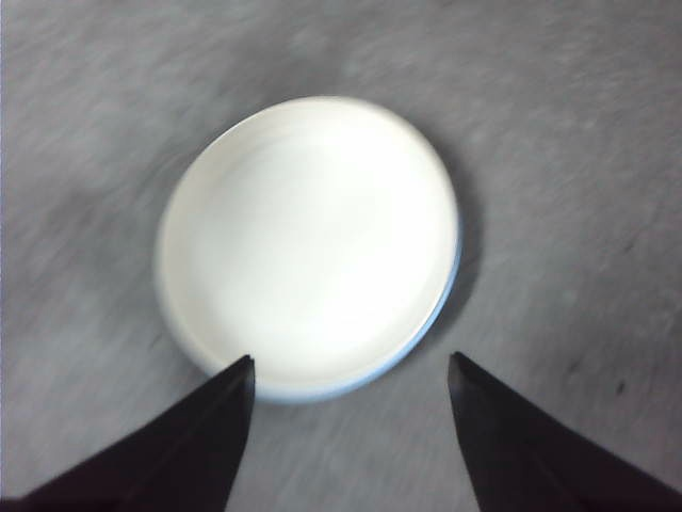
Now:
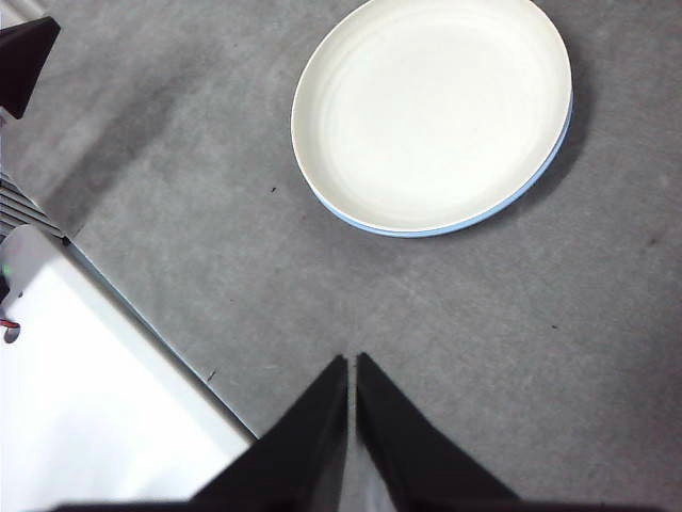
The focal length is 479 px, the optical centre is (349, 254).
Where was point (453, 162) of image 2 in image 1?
[345, 295]
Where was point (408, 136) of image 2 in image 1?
[294, 267]
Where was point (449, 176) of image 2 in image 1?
[342, 312]
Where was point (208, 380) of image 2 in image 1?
out of view
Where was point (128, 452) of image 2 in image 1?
out of view
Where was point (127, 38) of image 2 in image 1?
out of view
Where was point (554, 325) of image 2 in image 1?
hidden
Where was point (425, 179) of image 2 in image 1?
[318, 318]
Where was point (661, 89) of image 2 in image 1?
[542, 193]
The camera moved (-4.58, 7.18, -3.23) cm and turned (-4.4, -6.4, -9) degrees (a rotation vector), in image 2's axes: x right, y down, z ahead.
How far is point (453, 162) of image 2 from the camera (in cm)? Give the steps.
Match in image 1: (345, 295)
Lens distortion: small
With the camera's turn undone = (345, 295) rotated by (4.4, 6.4, 9) degrees = (395, 261)
Disparity in y = 261 − 162 = 99 px
Pixels from centre = 261 − 254 = 7 px
Depth = (focal length × move down − pixels from centre × move ahead) / disparity = (479 × 7.18 − 7 × (-3.23)) / 99 = (3439.22 − (-22.61)) / 99 = 3461.83 / 99 = 35.0 cm
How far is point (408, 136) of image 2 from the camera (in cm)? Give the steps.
Match in image 1: (294, 267)
Lens distortion: small
With the camera's turn undone = (294, 267) rotated by (4.4, 6.4, 9) degrees = (349, 226)
Disparity in y = 226 − 136 = 90 px
Pixels from centre = 226 − 254 = -28 px
Depth = (focal length × move down − pixels from centre × move ahead) / disparity = (479 × 7.18 − (-28) × (-3.23)) / 90 = (3439.22 − 90.44) / 90 = 3348.78 / 90 = 37.2 cm
